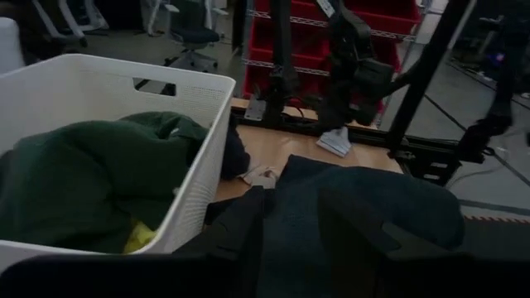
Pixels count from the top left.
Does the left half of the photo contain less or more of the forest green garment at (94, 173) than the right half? more
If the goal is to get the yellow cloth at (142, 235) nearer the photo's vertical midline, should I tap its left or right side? left
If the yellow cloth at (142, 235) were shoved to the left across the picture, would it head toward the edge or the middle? the edge
